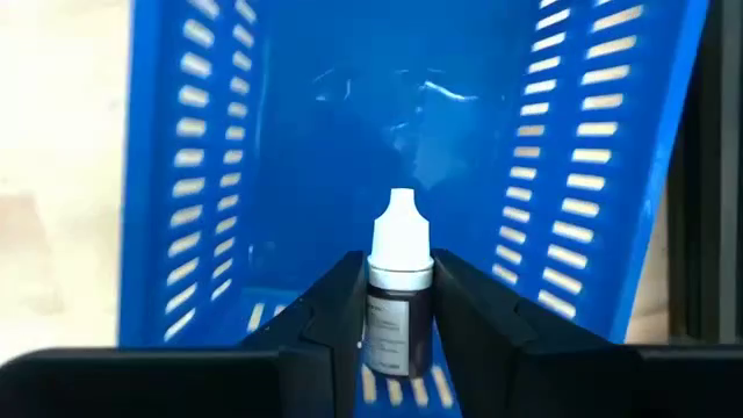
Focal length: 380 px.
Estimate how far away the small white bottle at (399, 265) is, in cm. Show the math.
Actual size ≈ 4.9 cm
Edge pixels: (398, 376), (401, 188)
Size in the image = √((401 − 398)² + (376 − 188)²) = 188 px
Depth = focal length × actual size / size in the image = 380 × 4.9 / 188 = 9.9 cm
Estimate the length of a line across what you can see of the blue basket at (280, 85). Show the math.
Actual size ≈ 11.4 cm
Edge pixels: (128, 173), (664, 173)
Size in the image = 664 − 128 = 536 px
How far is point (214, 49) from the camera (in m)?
0.10
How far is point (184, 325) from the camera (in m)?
0.10
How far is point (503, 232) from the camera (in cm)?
13.8
